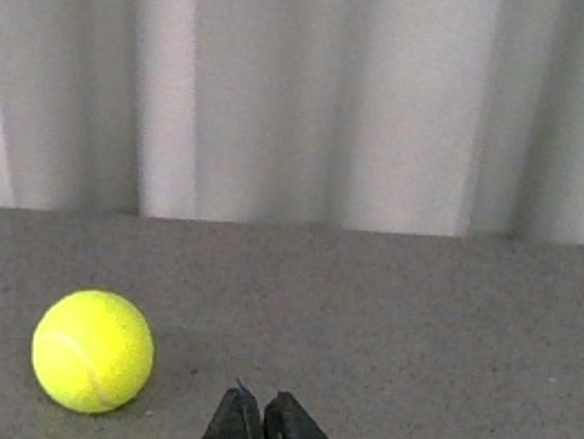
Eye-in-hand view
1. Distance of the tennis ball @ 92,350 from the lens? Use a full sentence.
The tennis ball @ 92,350 lies at roughly 476 mm from the camera.
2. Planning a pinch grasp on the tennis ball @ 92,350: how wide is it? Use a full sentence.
The true width of the tennis ball @ 92,350 is 66 mm.
